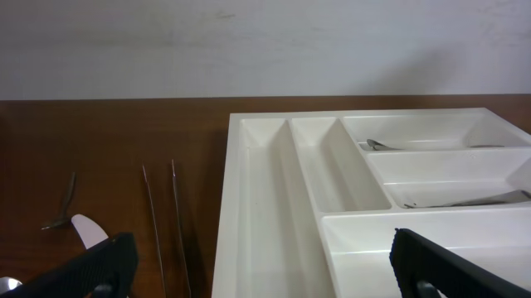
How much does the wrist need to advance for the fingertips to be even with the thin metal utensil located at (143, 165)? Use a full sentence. The thin metal utensil located at (143, 165) lies ahead of the gripper tips, along the gripper axis, by 27.6 cm.
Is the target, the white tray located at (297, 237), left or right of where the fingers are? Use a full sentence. In the photo, the white tray is found to the right of the gripper.
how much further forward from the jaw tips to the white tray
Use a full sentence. The approach-axis offset between the TCP and the white tray is 15.1 cm.
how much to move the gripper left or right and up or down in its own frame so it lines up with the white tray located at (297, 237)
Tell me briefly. Move 3.4 cm right and 14.3 cm down.
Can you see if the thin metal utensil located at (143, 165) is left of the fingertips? Yep.
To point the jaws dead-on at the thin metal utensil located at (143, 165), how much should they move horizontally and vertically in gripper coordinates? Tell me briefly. You'd move 18.3 cm left and 12.4 cm down.
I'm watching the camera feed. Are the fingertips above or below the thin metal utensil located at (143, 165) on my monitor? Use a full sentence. The fingertips appear below the thin metal utensil located at (143, 165) in the image.
